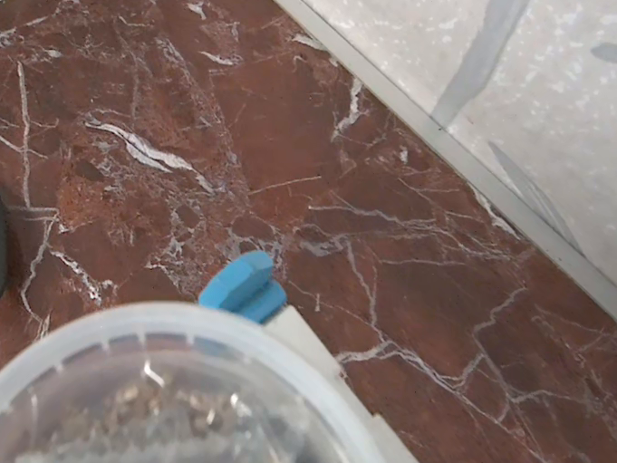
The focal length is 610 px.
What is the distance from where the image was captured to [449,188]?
0.52 meters

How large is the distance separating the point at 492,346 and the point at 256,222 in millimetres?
179

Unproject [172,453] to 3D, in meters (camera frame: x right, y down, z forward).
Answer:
(-0.020, 0.028, 0.086)

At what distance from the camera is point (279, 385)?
0.298 feet

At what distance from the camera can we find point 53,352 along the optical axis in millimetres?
85

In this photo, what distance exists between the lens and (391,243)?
0.49 metres

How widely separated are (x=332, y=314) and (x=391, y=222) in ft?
0.28

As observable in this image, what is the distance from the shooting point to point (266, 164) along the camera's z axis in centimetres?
50.1

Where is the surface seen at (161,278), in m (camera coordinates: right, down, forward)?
(-0.111, 0.032, 0.448)

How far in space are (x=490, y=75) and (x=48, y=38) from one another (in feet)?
1.22

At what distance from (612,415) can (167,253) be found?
1.016ft

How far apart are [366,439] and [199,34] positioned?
503 mm

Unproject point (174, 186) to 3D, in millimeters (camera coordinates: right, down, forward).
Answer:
(-110, -34, 478)

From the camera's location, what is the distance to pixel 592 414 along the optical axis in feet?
1.54

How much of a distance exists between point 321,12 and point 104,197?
275 millimetres

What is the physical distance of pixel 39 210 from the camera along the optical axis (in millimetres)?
448

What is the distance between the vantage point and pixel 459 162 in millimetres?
542

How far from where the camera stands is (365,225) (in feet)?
1.62
